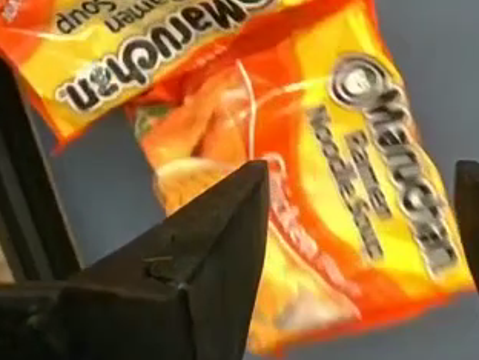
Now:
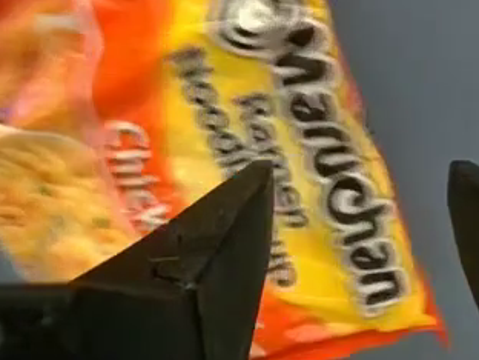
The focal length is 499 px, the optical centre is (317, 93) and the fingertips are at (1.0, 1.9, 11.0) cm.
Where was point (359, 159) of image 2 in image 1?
[423, 172]
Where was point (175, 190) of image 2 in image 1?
[304, 198]
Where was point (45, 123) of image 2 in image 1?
[223, 157]
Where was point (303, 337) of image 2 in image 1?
[388, 299]
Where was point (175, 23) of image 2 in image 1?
[306, 91]
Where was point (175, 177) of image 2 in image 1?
[305, 189]
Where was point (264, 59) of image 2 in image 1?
[362, 110]
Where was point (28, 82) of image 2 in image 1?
[214, 132]
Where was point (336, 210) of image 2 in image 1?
[410, 206]
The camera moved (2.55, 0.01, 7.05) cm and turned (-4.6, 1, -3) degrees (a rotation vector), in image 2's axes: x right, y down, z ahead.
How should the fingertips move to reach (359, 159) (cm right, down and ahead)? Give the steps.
In image 1: (423, 172)
Lens distortion: small
With the camera's turn undone = (423, 172) rotated by (4.6, -1, 3) degrees = (410, 136)
Disparity in x = 410 - 359 = 51 px
Pixels from centre = 410 - 317 = 93 px
Depth = (focal length · move right - pixels from centre · move ahead) / disparity = (499 · 2.55 - 93 · 7.05) / 51 = (1272.45 - 655.65) / 51 = 616.8 / 51 = 12.1 cm
Right of the camera = (x - centre x) · depth / focal length = (359 - 317) · 12.1 / 499 = 1.0 cm
Down from the camera = (y - centre y) · depth / focal length = (159 - 93) · 12.1 / 499 = 1.6 cm
From the fingertips = (right, down, depth) - fingertips = (1.0, 1.6, 12.1) - (1.0, 1.9, 11.0) = (0.0, -0.3, 1.1) cm
Would the fingertips close on that exact spot? maybe
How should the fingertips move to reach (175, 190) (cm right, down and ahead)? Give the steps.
In image 1: (304, 198)
Lens distortion: small
With the camera's turn undone = (304, 198) rotated by (4.6, -1, 3) degrees = (291, 156)
Disparity in x = 291 - 175 = 116 px
Pixels from centre = 291 - 317 = -26 px
Depth = (focal length · move right - pixels from centre · move ahead) / disparity = (499 · 2.55 - (-26) · 7.05) / 116 = (1272.45 - (-183.3)) / 116 = 1455.75 / 116 = 12.5 cm
Right of the camera = (x - centre x) · depth / focal length = (175 - 317) · 12.5 / 499 = -3.6 cm
Down from the camera = (y - centre y) · depth / focal length = (190 - 93) · 12.5 / 499 = 2.4 cm
From the fingertips = (right, down, depth) - fingertips = (-3.6, 2.4, 12.5) - (1.0, 1.9, 11.0) = (-4.6, 0.5, 1.5) cm
Would the fingertips close on that exact spot? maybe
